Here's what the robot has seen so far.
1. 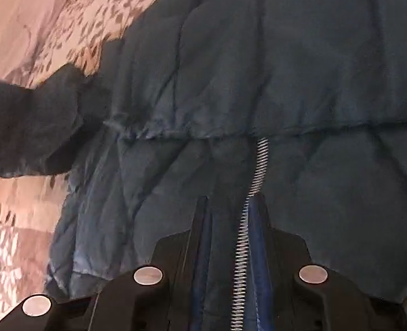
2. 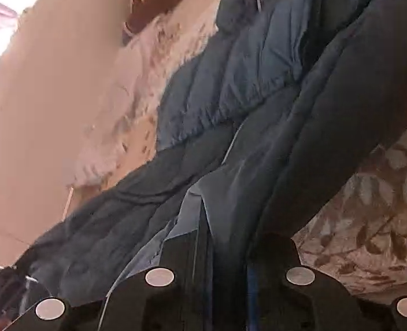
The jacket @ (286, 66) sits 39 cm from the camera.
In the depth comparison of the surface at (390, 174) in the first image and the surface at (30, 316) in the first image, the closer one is the surface at (30, 316) in the first image.
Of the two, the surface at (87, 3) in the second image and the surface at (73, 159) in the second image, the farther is the surface at (87, 3) in the second image.
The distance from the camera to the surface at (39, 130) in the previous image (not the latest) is 40 cm.
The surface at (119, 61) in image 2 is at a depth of 138 cm.
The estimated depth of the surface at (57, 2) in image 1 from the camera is 85 cm.
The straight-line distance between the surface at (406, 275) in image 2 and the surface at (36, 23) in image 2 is 173 cm.
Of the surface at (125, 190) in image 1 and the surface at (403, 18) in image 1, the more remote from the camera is the surface at (125, 190) in image 1.
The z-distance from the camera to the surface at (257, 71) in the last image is 44 cm.
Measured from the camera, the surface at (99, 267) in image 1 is 31 cm away.
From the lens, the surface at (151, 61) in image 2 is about 126 cm away.
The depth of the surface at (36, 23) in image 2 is 147 cm.
